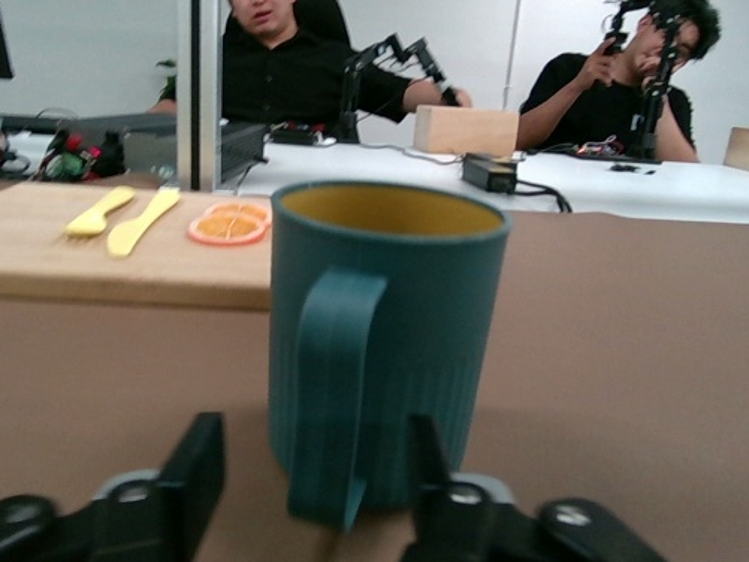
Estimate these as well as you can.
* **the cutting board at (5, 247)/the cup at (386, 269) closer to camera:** cup
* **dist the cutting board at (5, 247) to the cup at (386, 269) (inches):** 12.3
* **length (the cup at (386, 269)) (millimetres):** 120
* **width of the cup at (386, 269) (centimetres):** 6.8
